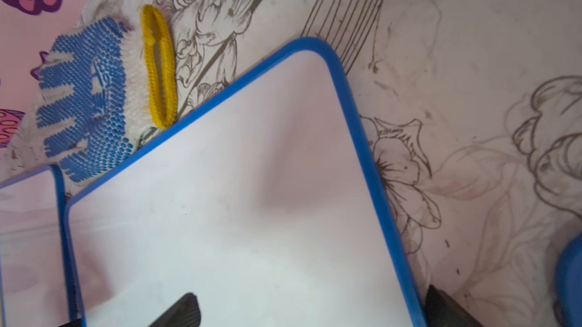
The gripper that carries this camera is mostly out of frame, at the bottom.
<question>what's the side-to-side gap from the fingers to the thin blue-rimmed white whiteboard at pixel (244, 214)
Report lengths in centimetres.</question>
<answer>left 4.1</answer>
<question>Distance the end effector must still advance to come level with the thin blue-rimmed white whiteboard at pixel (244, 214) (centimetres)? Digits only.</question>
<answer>5.1</answer>
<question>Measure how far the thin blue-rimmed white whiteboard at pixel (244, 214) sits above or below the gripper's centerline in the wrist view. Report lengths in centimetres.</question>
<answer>up 0.5</answer>
